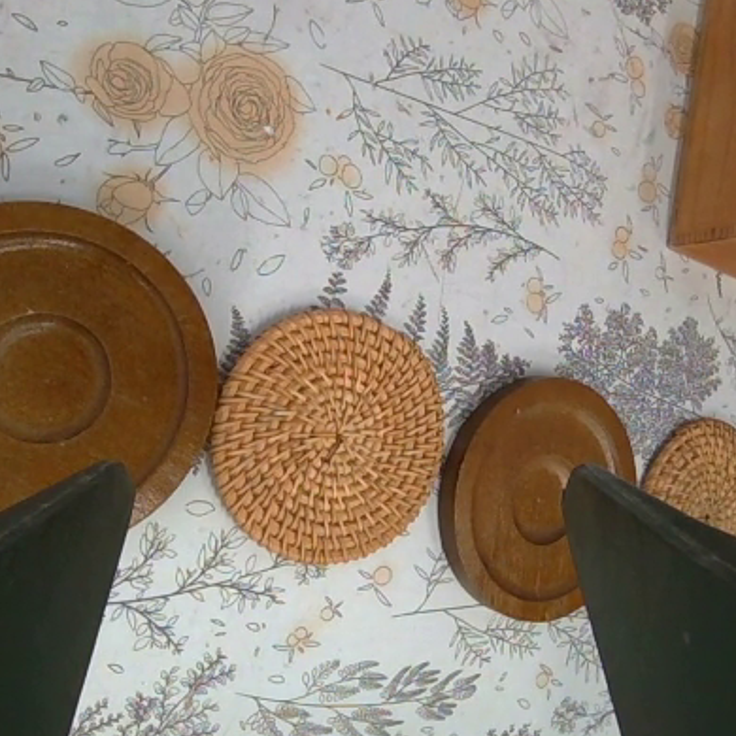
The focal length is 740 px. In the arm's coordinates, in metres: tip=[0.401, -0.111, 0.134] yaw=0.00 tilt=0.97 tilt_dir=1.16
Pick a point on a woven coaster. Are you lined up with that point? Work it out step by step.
Woven coaster: pixel (327, 433)
Spot straight below the gripper: (183, 436)
Error right in the image ≈ 0.056 m
Error up in the image ≈ -0.001 m
Image right, in the arm's axes = (cos(yaw), sin(yaw)) = (cos(0.00), sin(0.00)) = (1.000, 0.000)
Image up, in the arm's axes = (-sin(yaw), cos(yaw)) = (0.000, 1.000)
Move = error right × image right + error up × image up = 0.056 × (1.000, 0.000) + (-0.001) × (0.000, 1.000) = (0.056, -0.001) m
New position = tip + move = (0.401, -0.111) + (0.056, -0.001) = (0.457, -0.112) m
Distance to move = √(0.056² + (-0.001)²) = 0.056 m
Lined up (within 0.02 m)? 0.056 ≥ 0.02, so no
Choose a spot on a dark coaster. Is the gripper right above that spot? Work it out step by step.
Dark coaster: pixel (25, 346)
Spot straight below the gripper: (183, 436)
Error right in the image ≈ -0.048 m
Error up in the image ≈ 0.030 m
Image right, in the arm's axes = (cos(yaw), sin(yaw)) = (cos(0.00), sin(0.00)) = (1.000, 0.000)
Image up, in the arm's axes = (-sin(yaw), cos(yaw)) = (0.000, 1.000)
Move = error right × image right + error up × image up = -0.048 × (1.000, 0.000) + 0.030 × (0.000, 1.000) = (-0.048, 0.030) m
New position = tip + move = (0.401, -0.111) + (-0.048, 0.030) = (0.353, -0.081) m
Distance to move = √((-0.048)² + 0.030²) = 0.057 m
Lined up (within 0.02 m)? 0.057 ≥ 0.02, so no
